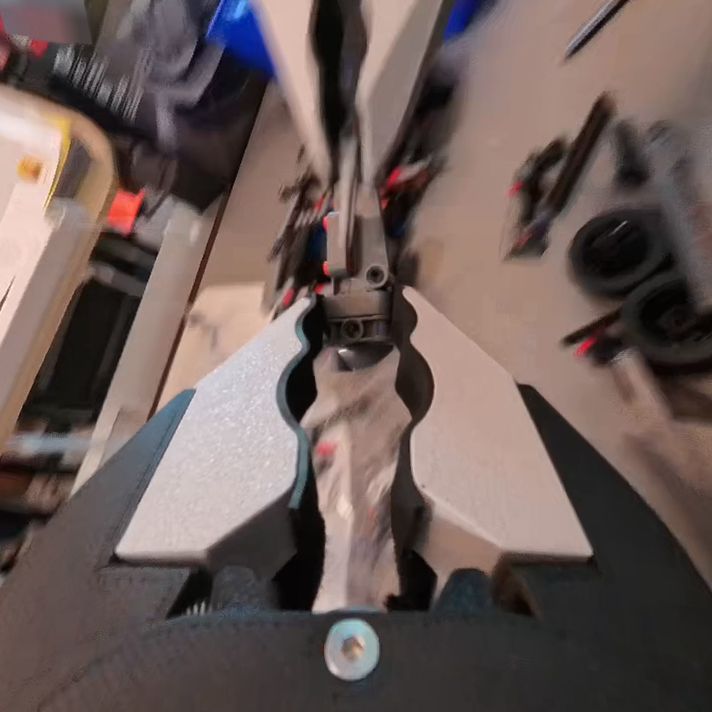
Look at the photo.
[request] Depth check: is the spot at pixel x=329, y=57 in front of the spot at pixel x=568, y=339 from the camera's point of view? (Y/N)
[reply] Y
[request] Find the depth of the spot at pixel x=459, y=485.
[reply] 73 mm
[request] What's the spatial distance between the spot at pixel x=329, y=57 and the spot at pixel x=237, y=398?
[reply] 104 mm
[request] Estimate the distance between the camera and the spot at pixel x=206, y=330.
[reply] 468 mm
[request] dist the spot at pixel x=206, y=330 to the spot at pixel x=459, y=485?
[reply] 435 mm
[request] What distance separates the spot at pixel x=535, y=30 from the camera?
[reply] 292 mm
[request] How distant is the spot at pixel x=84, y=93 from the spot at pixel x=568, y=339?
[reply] 505 mm
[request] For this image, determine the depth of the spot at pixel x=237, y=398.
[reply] 91 mm
